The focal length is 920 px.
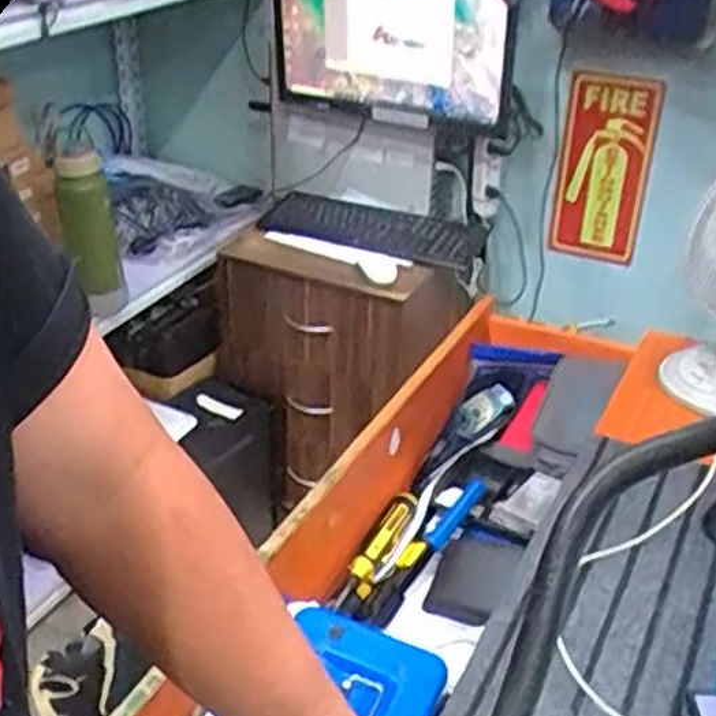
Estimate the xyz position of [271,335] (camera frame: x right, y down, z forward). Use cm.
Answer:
(-17.9, -4.6, 189.5)

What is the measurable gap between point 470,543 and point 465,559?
0.020 m

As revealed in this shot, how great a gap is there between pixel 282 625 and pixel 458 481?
2.490 ft

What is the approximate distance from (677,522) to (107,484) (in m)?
0.682

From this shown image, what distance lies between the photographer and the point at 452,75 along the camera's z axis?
1.693 meters

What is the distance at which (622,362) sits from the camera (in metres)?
1.266

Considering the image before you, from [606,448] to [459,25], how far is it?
895mm

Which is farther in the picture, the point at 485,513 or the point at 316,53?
the point at 316,53

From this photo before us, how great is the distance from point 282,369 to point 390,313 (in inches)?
11.95

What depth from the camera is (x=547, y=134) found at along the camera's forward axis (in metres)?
1.786

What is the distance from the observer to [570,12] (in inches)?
61.40

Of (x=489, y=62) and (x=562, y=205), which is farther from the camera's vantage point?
(x=562, y=205)

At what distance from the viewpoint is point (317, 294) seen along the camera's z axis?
5.890ft

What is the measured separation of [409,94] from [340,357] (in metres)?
0.520

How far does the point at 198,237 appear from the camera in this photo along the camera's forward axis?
1.970 meters

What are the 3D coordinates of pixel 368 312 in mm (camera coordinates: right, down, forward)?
(19, -87, 1755)

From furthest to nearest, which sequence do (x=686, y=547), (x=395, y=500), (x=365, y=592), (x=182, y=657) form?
1. (x=395, y=500)
2. (x=365, y=592)
3. (x=686, y=547)
4. (x=182, y=657)

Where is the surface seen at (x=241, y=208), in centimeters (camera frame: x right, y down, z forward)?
(-27.4, -35.1, 215.5)

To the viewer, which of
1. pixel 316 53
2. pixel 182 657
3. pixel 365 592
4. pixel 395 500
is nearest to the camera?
pixel 182 657

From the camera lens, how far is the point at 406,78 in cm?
173.7

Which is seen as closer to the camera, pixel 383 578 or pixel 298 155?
pixel 383 578

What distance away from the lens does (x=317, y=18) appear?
1.772 m

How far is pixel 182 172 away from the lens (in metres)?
2.201
